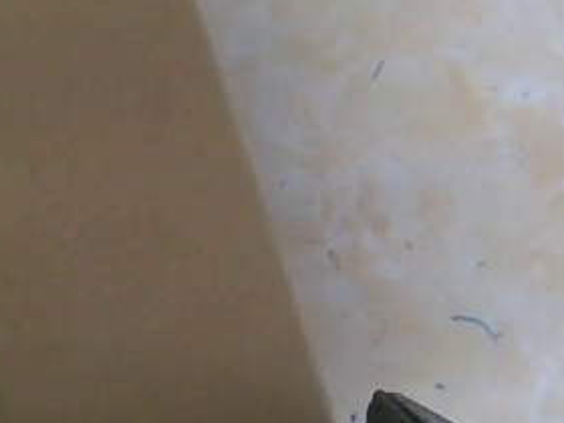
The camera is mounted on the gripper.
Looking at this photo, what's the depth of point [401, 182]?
34.6 cm.
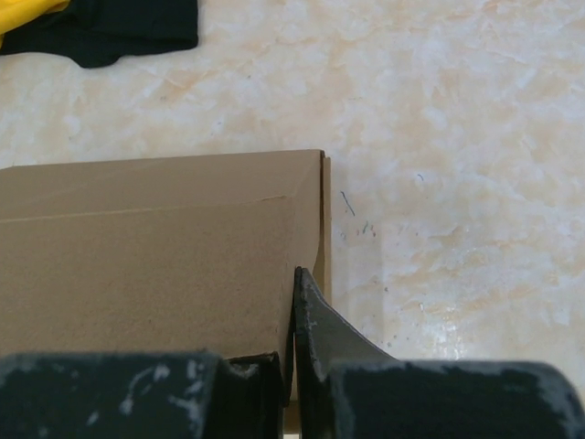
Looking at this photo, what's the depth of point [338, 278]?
32.5 cm.
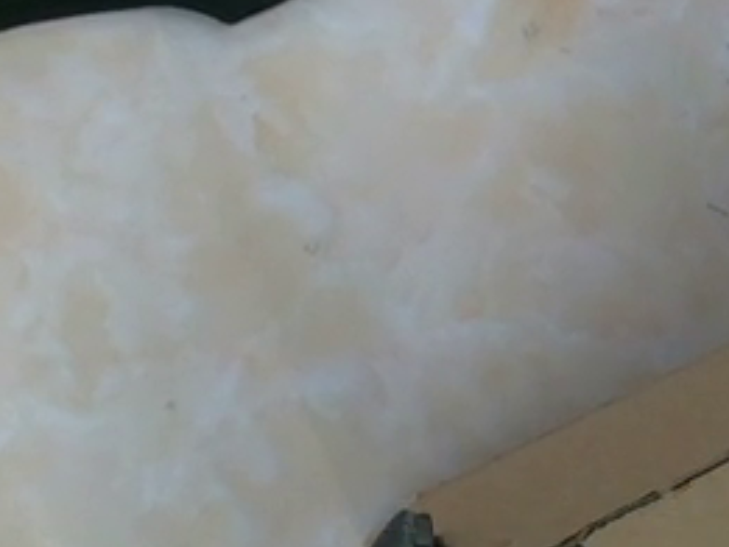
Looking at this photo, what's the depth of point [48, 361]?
36.6 cm.
